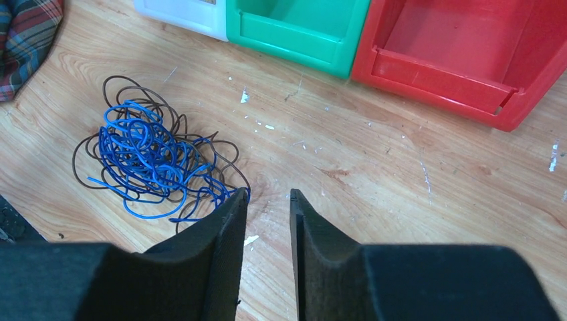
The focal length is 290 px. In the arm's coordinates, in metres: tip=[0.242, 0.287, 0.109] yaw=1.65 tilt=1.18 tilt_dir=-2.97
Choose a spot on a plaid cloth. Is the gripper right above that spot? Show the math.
Plaid cloth: pixel (30, 17)
Spot straight below the gripper: (299, 216)
Offset right in the picture ≈ -0.317 m
Offset up in the picture ≈ 0.238 m
Picture right, in the arm's axes = (cos(yaw), sin(yaw)) = (cos(1.65), sin(1.65)) = (-0.079, 0.997)
Picture up, in the arm's axes = (-sin(yaw), cos(yaw)) = (-0.997, -0.079)
Move = offset right × picture right + offset up × picture up = -0.317 × (-0.079, 0.997) + 0.238 × (-0.997, -0.079) = (-0.212, -0.335) m
New position = tip + move = (0.242, 0.287) + (-0.212, -0.335) = (0.030, -0.048) m
Distance to move = √((-0.212)² + (-0.335)²) = 0.396 m
Lined up (within 0.02 m)? 0.396 ≥ 0.02, so no
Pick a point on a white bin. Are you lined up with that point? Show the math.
White bin: pixel (199, 16)
Spot straight below the gripper: (299, 216)
Offset right in the picture ≈ -0.085 m
Offset up in the picture ≈ 0.183 m
Picture right, in the arm's axes = (cos(yaw), sin(yaw)) = (cos(1.65), sin(1.65)) = (-0.079, 0.997)
Picture up, in the arm's axes = (-sin(yaw), cos(yaw)) = (-0.997, -0.079)
Move = offset right × picture right + offset up × picture up = -0.085 × (-0.079, 0.997) + 0.183 × (-0.997, -0.079) = (-0.176, -0.099) m
New position = tip + move = (0.242, 0.287) + (-0.176, -0.099) = (0.066, 0.188) m
Distance to move = √((-0.176)² + (-0.099)²) = 0.202 m
Lined up (within 0.02 m)? 0.202 ≥ 0.02, so no
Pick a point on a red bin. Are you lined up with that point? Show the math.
Red bin: pixel (465, 55)
Spot straight below the gripper: (299, 216)
Offset right in the picture ≈ 0.146 m
Offset up in the picture ≈ 0.131 m
Picture right, in the arm's axes = (cos(yaw), sin(yaw)) = (cos(1.65), sin(1.65)) = (-0.079, 0.997)
Picture up, in the arm's axes = (-sin(yaw), cos(yaw)) = (-0.997, -0.079)
Move = offset right × picture right + offset up × picture up = 0.146 × (-0.079, 0.997) + 0.131 × (-0.997, -0.079) = (-0.142, 0.135) m
New position = tip + move = (0.242, 0.287) + (-0.142, 0.135) = (0.100, 0.422) m
Distance to move = √((-0.142)² + 0.135²) = 0.196 m
Lined up (within 0.02 m)? 0.196 ≥ 0.02, so no
